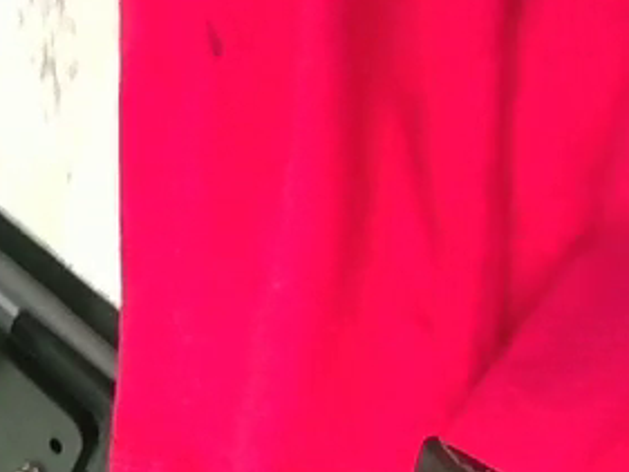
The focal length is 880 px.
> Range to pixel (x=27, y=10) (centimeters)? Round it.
28 cm
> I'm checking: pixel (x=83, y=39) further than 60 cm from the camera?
no
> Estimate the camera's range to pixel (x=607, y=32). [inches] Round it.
8 in
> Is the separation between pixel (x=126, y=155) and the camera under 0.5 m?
yes
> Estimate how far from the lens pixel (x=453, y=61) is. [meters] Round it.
0.21 m
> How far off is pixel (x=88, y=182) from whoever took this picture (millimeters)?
281 mm
